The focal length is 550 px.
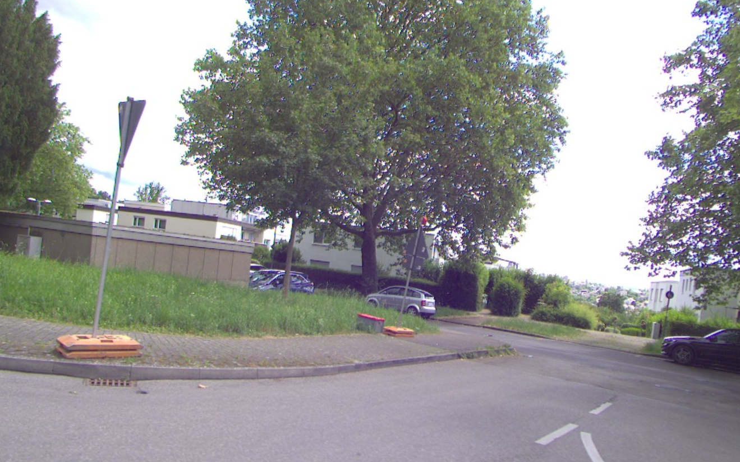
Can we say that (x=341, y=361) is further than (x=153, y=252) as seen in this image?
No

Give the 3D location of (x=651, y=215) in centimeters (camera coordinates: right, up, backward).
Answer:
(1323, 68, -2571)

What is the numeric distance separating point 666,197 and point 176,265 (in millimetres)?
20945

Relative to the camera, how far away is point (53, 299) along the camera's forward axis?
8.74 m

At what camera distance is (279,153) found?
47.1 ft

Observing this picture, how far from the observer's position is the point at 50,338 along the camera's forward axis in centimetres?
717

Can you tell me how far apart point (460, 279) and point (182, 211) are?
5027cm

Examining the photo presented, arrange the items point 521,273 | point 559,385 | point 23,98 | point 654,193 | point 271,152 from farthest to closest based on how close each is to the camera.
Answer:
point 521,273 → point 654,193 → point 23,98 → point 271,152 → point 559,385

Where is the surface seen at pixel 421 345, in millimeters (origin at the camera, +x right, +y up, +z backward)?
(1208, -2587, -12744)

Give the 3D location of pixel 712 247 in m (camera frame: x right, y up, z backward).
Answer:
(13.28, -0.61, -21.03)

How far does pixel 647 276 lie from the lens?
26278 millimetres

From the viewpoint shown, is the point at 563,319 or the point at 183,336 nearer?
the point at 183,336

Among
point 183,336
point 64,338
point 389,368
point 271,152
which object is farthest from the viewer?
point 271,152

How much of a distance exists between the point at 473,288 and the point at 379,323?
23.3 m

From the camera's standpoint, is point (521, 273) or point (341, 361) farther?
point (521, 273)

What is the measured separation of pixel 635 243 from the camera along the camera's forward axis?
87.3ft

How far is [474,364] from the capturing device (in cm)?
1198

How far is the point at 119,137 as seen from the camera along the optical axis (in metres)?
6.83

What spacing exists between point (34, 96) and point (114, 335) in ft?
41.4

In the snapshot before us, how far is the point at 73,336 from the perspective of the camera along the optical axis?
269 inches

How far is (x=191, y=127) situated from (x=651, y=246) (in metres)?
23.4

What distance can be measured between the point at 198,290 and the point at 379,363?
14.9 feet

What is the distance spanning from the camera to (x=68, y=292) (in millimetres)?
9113
